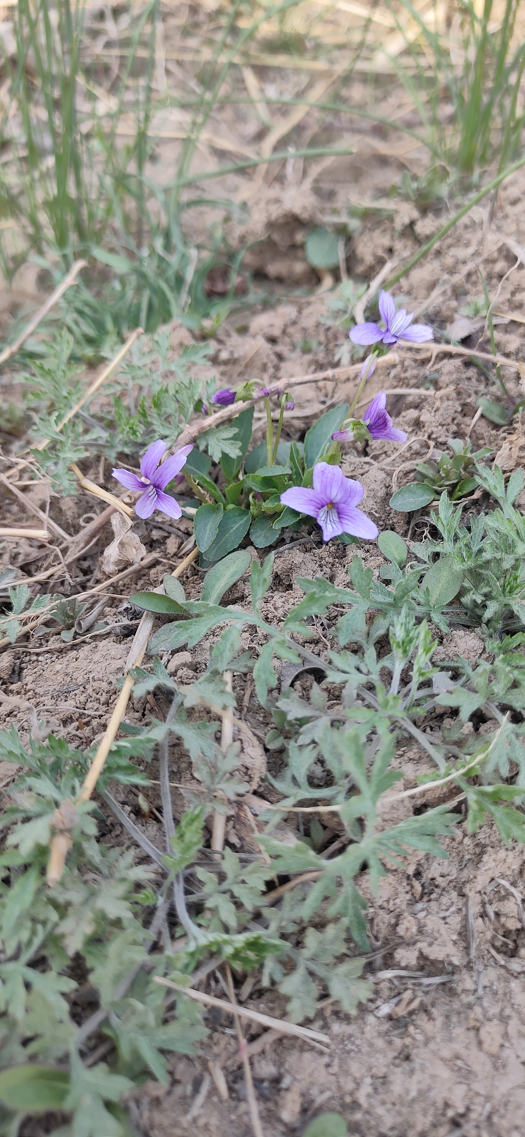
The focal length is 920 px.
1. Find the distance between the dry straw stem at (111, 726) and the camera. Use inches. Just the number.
6.7
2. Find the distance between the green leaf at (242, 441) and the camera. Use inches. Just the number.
8.4
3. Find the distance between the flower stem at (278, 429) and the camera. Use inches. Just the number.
7.7
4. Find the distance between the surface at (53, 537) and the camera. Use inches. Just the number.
8.6
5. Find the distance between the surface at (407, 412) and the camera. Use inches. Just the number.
8.6
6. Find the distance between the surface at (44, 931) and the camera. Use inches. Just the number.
5.9
